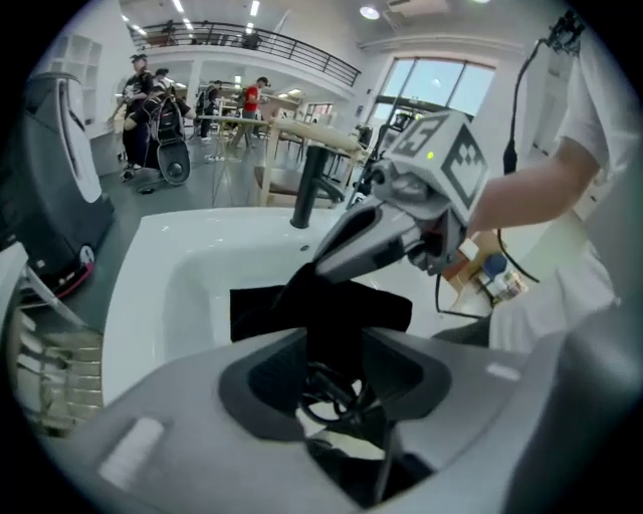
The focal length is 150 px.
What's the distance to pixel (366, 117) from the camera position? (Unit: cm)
396.5 centimeters.

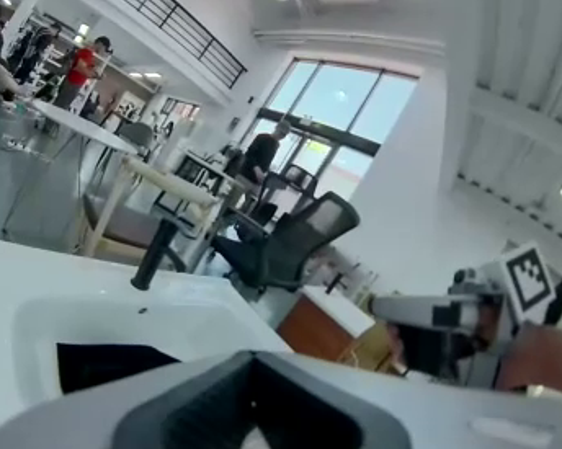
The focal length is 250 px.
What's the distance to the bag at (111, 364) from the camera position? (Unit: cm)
36.8 centimeters.

